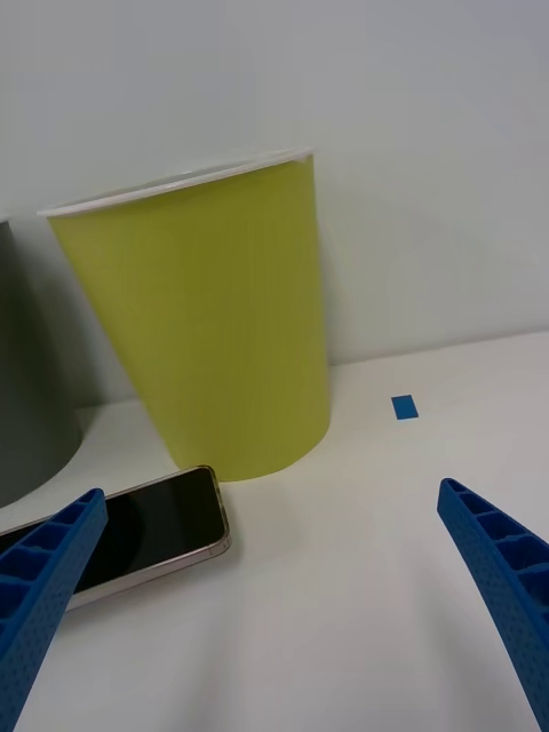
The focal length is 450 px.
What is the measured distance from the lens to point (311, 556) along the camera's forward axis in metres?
0.287

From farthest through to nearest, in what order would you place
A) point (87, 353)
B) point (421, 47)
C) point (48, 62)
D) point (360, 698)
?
point (87, 353), point (48, 62), point (421, 47), point (360, 698)

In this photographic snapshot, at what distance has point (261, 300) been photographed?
0.296 meters

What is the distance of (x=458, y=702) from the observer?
0.201 m

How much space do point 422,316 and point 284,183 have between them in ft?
0.875

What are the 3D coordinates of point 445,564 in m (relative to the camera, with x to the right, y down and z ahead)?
(0.102, 0.116, 0.262)

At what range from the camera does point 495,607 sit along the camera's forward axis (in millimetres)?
105

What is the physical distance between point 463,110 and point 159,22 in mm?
271

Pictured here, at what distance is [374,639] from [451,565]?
0.064m

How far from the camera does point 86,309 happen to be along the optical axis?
19.24 inches

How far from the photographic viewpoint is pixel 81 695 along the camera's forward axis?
0.774 ft

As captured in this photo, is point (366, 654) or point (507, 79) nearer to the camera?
point (366, 654)

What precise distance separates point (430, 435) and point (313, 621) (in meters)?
0.183

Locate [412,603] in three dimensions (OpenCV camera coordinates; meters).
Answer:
(0.077, 0.130, 0.245)

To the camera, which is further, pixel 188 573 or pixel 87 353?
pixel 87 353

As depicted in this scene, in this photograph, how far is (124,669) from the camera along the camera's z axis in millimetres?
244

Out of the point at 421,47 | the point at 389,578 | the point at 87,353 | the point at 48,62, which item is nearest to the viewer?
the point at 389,578

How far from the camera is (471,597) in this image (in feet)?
0.791

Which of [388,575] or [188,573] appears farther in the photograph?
[188,573]

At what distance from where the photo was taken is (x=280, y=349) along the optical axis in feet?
1.052

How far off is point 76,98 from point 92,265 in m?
0.223

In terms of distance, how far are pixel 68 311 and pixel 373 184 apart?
345 millimetres

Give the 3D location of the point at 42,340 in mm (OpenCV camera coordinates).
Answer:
(-217, -25, 420)
